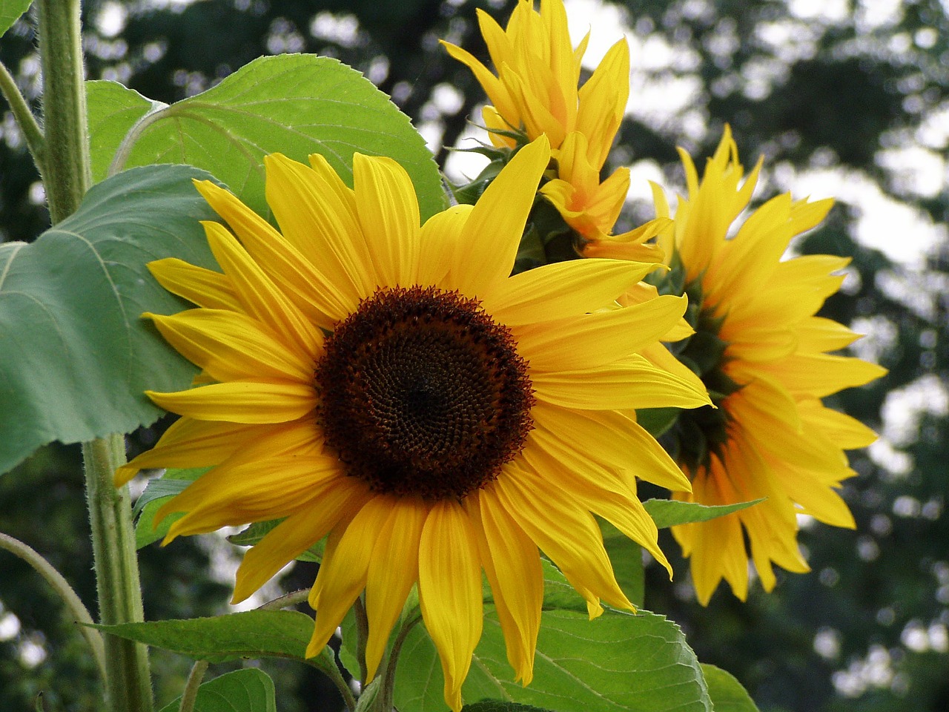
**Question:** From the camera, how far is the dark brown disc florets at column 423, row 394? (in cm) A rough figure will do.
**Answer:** 63

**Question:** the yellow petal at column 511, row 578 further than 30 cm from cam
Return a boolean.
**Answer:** True

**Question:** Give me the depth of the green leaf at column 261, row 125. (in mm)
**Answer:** 681

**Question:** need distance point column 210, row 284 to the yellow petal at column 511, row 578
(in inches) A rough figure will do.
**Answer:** 6

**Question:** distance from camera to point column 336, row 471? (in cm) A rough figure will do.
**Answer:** 59

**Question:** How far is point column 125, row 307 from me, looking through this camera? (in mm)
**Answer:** 558

